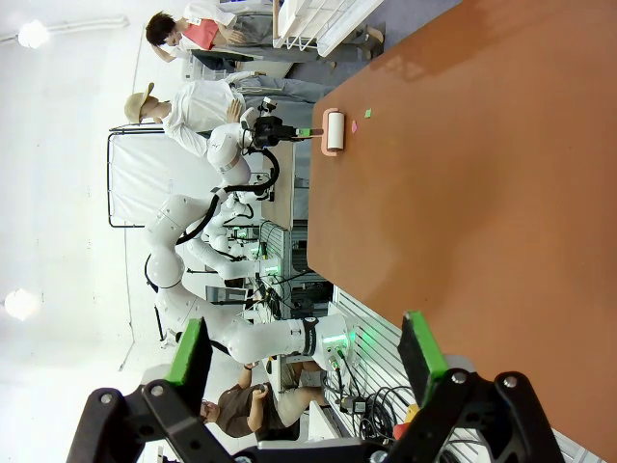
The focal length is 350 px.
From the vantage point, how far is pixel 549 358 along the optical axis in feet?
1.082

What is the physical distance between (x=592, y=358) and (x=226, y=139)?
1036mm

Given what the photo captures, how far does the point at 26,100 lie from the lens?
2603 mm

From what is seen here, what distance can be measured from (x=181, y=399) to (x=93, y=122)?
3700mm

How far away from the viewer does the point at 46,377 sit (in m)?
2.733

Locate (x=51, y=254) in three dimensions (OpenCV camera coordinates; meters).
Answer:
(-2.637, 0.162, 2.890)

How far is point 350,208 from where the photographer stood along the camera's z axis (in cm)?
94.3

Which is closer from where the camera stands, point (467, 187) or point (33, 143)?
point (467, 187)

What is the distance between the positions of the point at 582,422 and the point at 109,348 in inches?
159.22

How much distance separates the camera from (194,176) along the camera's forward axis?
3214 millimetres

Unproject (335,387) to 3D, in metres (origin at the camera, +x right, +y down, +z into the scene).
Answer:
(0.093, 0.537, 1.180)

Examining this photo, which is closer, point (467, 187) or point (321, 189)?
point (467, 187)

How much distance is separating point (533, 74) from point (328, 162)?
0.798 m

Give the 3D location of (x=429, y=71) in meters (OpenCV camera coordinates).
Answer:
(0.226, -0.312, 0.578)

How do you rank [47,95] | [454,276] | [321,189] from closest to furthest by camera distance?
1. [454,276]
2. [321,189]
3. [47,95]

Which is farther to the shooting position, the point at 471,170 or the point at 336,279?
the point at 336,279

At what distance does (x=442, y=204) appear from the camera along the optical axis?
0.559 metres

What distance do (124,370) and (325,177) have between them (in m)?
3.212

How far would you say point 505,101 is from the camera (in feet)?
1.337

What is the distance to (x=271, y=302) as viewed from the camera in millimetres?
2520

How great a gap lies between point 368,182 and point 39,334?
3.900 metres

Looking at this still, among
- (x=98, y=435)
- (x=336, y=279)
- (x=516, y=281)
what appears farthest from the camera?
(x=336, y=279)

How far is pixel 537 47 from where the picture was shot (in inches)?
13.20
